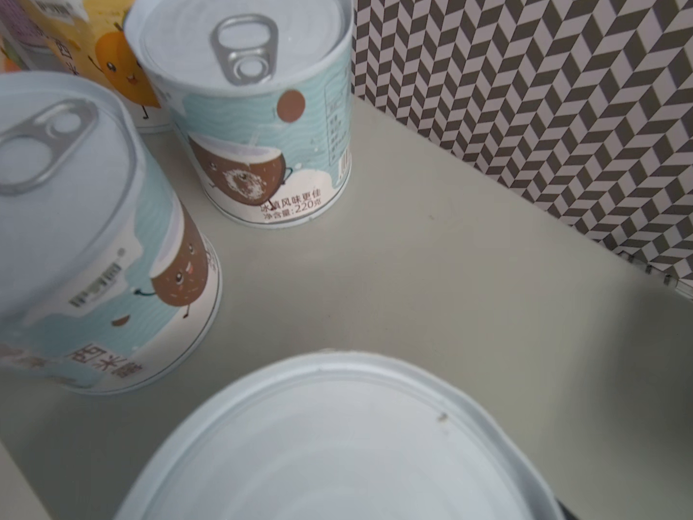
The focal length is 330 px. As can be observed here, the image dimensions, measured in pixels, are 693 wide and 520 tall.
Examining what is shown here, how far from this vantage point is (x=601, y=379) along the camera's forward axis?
12.0 cm

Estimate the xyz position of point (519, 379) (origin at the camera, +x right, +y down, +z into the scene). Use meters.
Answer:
(0.065, 0.042, 0.120)

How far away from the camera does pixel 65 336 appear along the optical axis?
78 mm

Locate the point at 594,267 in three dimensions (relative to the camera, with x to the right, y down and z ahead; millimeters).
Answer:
(109, 3, 143)

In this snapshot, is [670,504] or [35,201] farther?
[670,504]

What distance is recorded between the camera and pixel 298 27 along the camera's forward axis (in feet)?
0.376

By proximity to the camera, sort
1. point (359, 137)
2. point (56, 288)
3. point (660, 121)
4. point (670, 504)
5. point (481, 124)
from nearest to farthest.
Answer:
point (56, 288)
point (670, 504)
point (359, 137)
point (660, 121)
point (481, 124)

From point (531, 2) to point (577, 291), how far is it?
0.447 metres

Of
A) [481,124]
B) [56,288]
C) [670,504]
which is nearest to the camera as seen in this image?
[56,288]

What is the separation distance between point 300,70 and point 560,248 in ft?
0.420

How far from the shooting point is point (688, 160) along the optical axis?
434 millimetres

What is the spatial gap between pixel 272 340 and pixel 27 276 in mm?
73

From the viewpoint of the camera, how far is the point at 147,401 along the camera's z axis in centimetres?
11.3

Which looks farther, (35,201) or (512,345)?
(512,345)

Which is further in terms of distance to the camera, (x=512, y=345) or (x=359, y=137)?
(x=359, y=137)

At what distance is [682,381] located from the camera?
4.75 inches

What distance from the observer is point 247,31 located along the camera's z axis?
114 millimetres

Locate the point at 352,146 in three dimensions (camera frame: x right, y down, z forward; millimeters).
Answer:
(4, -55, 175)

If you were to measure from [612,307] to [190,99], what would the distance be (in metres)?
0.174

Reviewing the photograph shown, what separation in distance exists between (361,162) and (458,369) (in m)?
0.103

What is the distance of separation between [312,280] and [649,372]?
13.5 cm

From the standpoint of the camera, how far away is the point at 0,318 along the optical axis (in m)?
0.066

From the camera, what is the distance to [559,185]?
0.564 m
